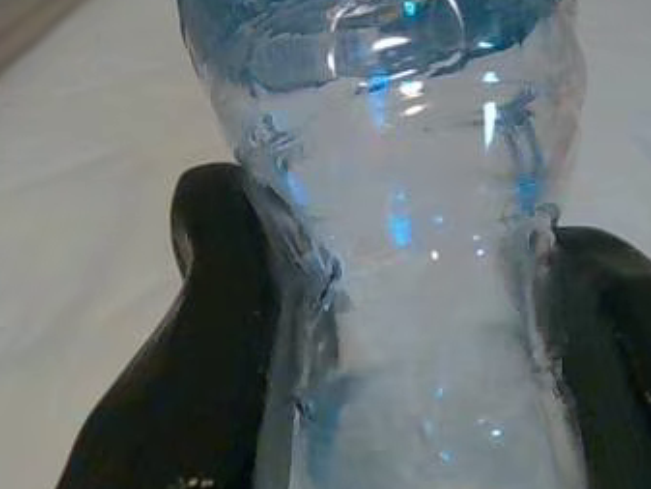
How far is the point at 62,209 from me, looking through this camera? 418 mm
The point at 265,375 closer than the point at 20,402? Yep
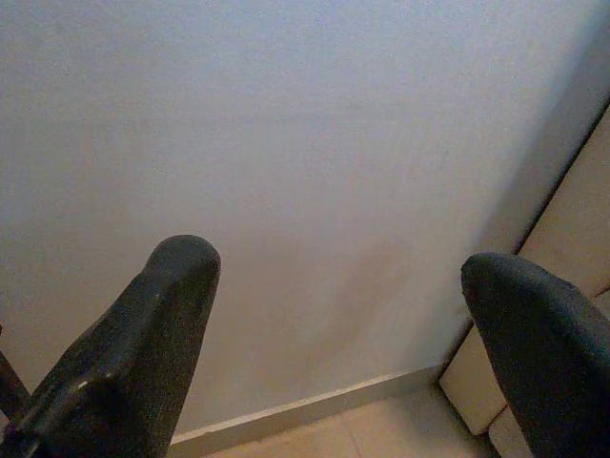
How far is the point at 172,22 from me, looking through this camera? 282 mm
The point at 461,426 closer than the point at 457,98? Nope
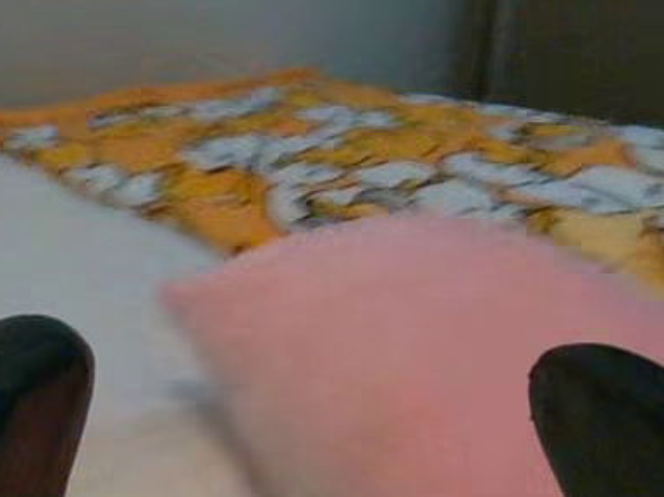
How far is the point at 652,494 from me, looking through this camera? 79 mm
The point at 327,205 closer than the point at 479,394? Nope
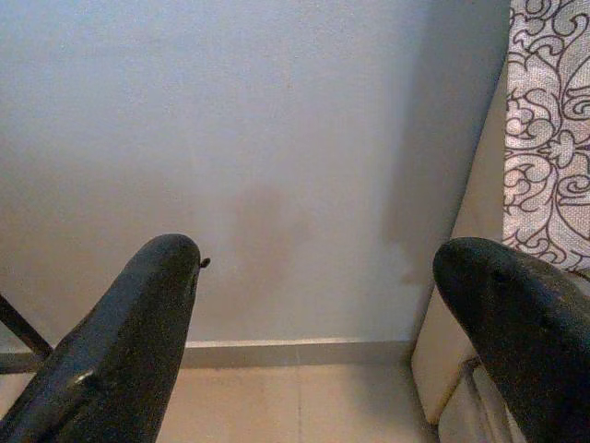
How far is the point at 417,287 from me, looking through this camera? 665 mm
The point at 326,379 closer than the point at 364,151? Nope
